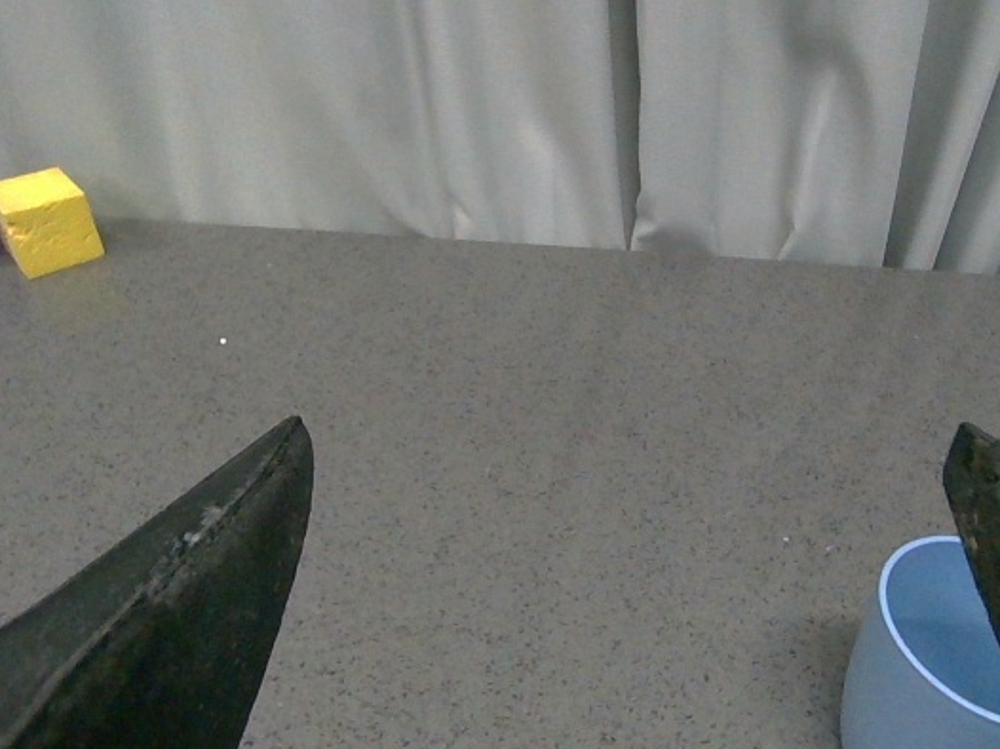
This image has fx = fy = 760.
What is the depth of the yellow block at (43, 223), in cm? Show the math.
Physical size ~ 7.9 cm
Opposite edges: (27, 176), (59, 269)
Size in the image = sqrt((59 - 27)**2 + (269 - 176)**2) = 98 px
Depth = focal length * physical size / size in the image = 760 * 7.9 / 98 = 61.3 cm
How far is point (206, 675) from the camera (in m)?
0.073
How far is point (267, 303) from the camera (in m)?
0.595
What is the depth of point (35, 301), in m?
0.575
